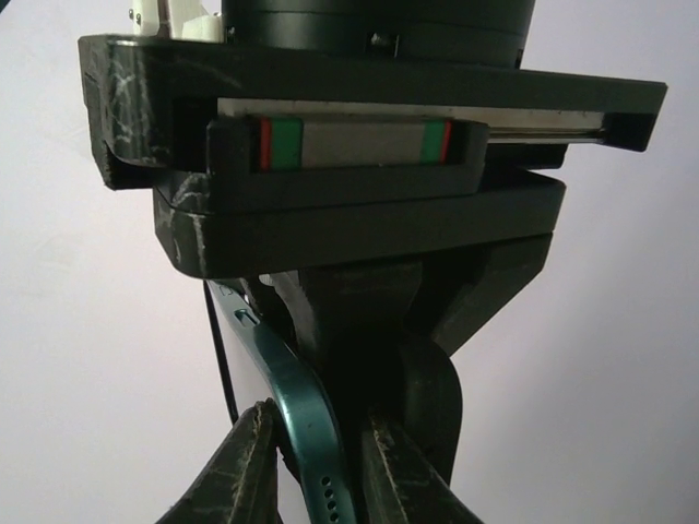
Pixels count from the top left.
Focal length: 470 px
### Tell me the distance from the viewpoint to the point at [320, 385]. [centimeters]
about 8.5cm

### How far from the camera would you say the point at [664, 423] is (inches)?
about 17.4in

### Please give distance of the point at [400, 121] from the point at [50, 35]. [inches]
about 24.2in

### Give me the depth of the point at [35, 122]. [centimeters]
about 50.3cm

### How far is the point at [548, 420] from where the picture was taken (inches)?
about 17.6in

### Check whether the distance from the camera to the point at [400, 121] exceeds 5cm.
yes

